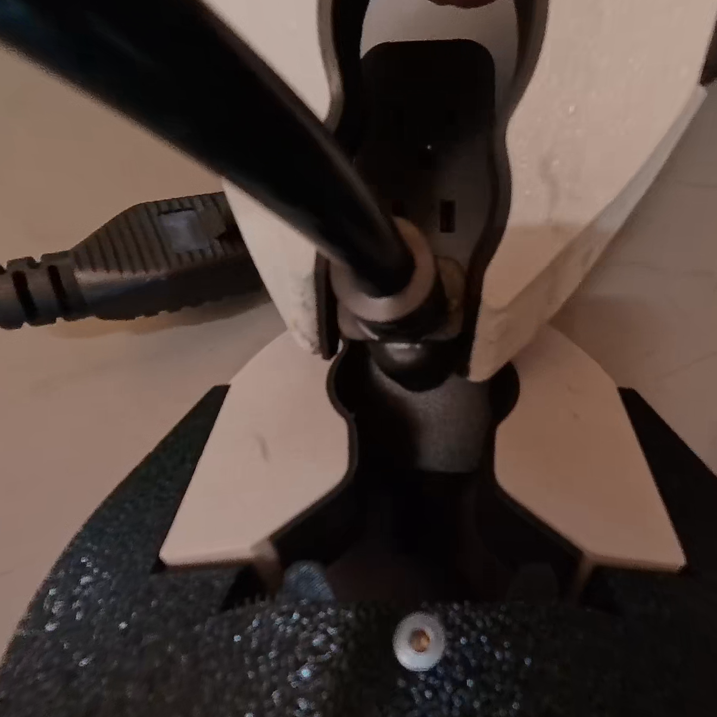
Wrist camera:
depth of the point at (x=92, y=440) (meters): 0.154
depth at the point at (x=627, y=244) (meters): 0.136
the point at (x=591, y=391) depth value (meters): 0.085
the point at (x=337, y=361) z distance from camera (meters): 0.100
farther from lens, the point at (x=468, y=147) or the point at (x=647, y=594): point at (x=468, y=147)
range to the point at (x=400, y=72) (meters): 0.119
